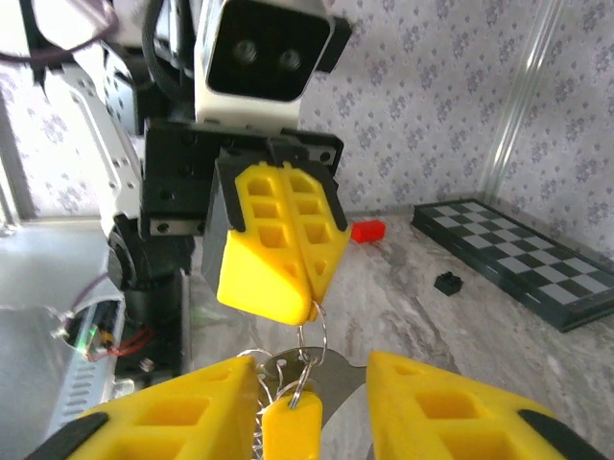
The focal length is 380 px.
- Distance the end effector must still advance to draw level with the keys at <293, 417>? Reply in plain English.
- The approach-axis offset between the TCP and the keys at <293, 417> is 0.5 in.
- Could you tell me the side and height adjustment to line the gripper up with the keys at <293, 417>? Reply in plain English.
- Depth aside, aligning with the keys at <293, 417> needs a move of 0.2 in to the left and 1.3 in down.
